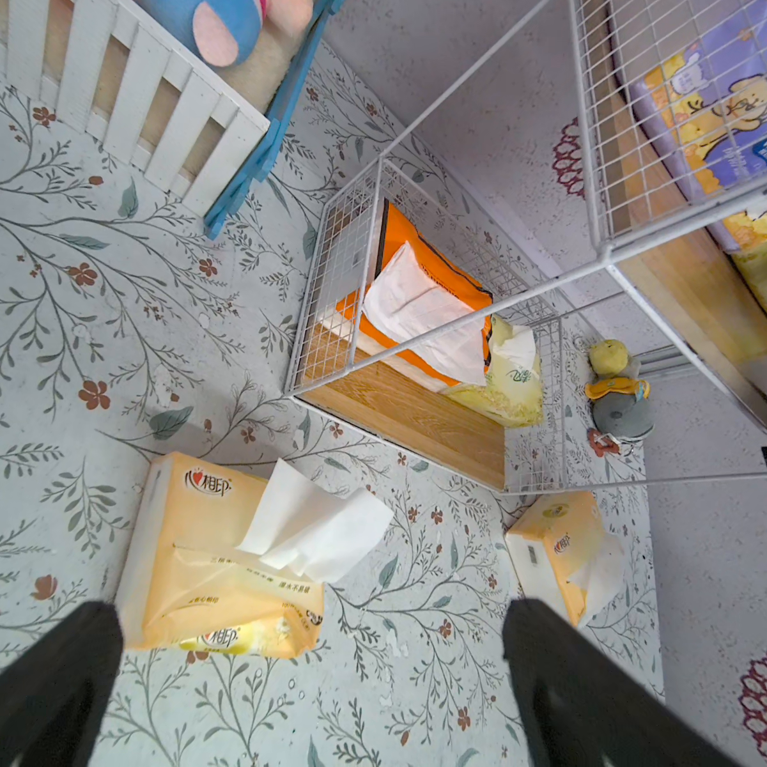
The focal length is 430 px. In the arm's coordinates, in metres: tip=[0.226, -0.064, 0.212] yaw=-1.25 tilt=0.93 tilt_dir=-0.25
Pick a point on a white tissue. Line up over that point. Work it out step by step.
White tissue: pixel (312, 534)
Going straight down, the gripper lands at: (129, 554)
Error right in the image ≈ 0.082 m
Error up in the image ≈ 0.010 m
Image right, in the arm's axes = (cos(yaw), sin(yaw)) = (cos(-1.25), sin(-1.25)) = (0.315, -0.949)
Image up, in the arm's axes = (-sin(yaw), cos(yaw)) = (0.949, 0.315)
Move = error right × image right + error up × image up = 0.082 × (0.315, -0.949) + 0.010 × (0.949, 0.315) = (0.035, -0.075) m
New position = tip + move = (0.226, -0.064) + (0.035, -0.075) = (0.261, -0.139) m
Distance to move = √(0.035² + (-0.075)²) = 0.083 m
Lined up already (within 0.02 m)? 0.083 ≥ 0.02, so no
